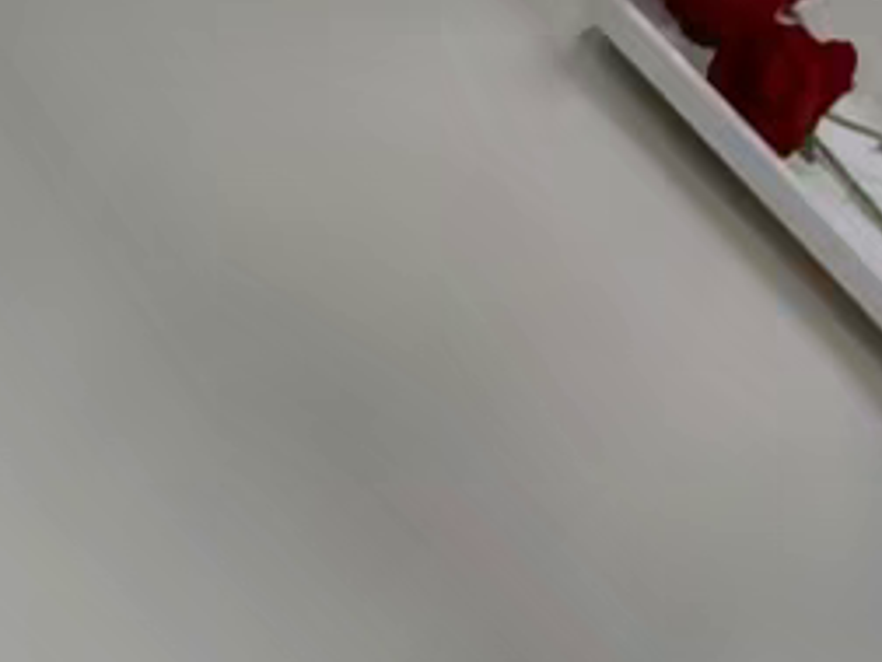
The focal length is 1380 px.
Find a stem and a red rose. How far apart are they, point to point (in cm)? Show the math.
Stem: pixel (820, 152), depth ≈ 88.6 cm
Red rose: pixel (785, 89), depth ≈ 79.0 cm
Offset in the image plane ≈ 5.9 cm
Depth offset = 88.6 - 79.0 = 9.6 cm
Total distance = sqrt(offset in the image plane^2 + depth offset^2) = sqrt(5.9^2 + 9.6^2) = 11.3 cm
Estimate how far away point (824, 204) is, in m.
0.854
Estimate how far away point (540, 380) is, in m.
0.622
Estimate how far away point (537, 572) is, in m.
0.553
